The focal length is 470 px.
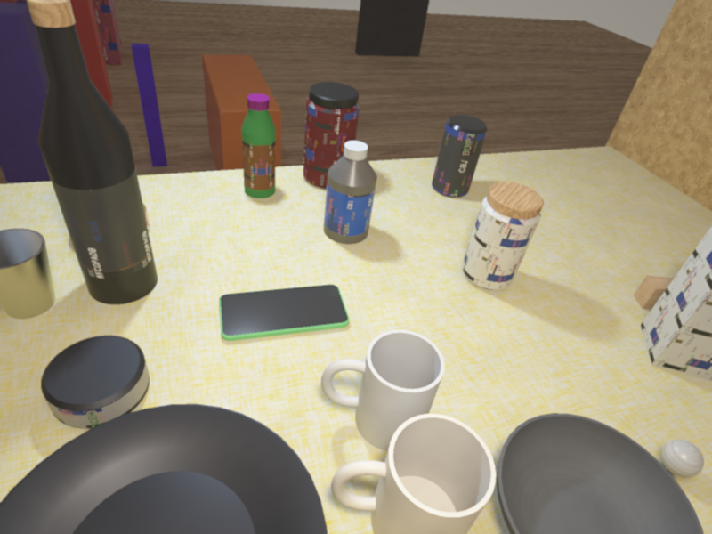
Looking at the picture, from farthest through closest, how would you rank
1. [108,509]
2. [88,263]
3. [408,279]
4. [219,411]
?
[408,279] > [88,263] > [219,411] > [108,509]

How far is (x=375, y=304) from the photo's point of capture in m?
0.585

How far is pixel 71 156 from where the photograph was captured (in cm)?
41.9

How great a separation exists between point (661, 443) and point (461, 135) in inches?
18.99

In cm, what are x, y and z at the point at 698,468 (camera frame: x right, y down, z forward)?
(31.2, 18.4, 43.2)

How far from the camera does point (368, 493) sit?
405 millimetres

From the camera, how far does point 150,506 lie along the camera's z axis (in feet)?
1.227

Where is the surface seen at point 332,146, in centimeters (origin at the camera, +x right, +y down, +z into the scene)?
(-3.6, -18.5, 72.9)

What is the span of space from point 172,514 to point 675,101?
106.5cm

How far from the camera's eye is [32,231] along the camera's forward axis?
1.636ft

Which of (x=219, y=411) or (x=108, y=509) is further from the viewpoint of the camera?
(x=219, y=411)

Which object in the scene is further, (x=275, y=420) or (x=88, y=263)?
(x=88, y=263)

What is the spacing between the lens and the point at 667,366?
0.554 meters

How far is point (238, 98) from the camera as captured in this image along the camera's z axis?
1.612 meters

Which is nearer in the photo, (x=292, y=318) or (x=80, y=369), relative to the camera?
(x=80, y=369)

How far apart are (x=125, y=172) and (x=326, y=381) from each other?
27.8 cm

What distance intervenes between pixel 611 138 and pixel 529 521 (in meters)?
0.929

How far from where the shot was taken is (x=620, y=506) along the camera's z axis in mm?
414

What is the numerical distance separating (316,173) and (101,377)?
1.482 ft

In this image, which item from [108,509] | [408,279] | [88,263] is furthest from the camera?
[408,279]

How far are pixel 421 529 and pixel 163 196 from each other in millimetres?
588

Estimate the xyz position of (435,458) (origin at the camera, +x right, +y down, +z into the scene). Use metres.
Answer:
(0.066, 0.160, 0.394)

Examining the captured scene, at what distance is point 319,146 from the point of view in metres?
0.732
